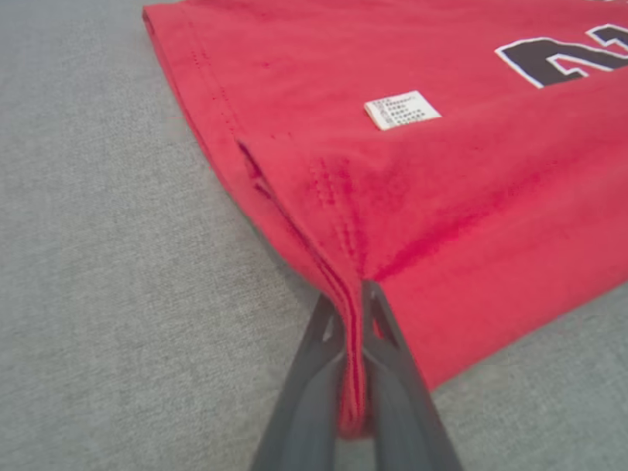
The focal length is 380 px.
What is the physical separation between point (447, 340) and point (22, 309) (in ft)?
0.446

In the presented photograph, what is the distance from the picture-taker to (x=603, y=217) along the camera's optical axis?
12.2 centimetres

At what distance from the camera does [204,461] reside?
10.4cm

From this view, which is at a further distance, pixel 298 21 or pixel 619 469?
pixel 298 21

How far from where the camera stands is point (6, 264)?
139mm

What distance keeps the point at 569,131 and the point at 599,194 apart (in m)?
0.027

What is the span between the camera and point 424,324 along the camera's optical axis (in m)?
0.107

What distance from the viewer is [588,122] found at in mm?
136

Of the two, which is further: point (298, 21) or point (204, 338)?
point (298, 21)

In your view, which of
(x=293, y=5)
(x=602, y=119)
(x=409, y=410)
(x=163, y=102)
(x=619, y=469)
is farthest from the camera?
(x=293, y=5)

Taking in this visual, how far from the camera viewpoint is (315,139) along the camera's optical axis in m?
0.144

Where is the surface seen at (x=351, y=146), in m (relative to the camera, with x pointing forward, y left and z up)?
(0.131, -0.013, 0.031)

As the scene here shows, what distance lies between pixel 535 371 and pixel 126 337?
0.420ft

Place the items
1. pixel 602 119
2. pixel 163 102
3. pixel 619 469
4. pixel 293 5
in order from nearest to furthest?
pixel 619 469, pixel 602 119, pixel 163 102, pixel 293 5

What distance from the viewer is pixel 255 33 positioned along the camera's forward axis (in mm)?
194

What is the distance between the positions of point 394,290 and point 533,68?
0.129m

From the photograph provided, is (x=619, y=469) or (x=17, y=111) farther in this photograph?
(x=17, y=111)

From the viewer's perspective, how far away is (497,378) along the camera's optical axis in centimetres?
10.8

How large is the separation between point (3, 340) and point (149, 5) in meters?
0.195

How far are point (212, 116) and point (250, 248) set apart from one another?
0.065m

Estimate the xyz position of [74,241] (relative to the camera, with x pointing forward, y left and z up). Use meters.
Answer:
(0.141, 0.083, -0.002)

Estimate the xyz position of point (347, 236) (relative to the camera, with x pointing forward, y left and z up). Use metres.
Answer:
(0.118, -0.011, 0.000)

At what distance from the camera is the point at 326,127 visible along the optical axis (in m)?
0.153
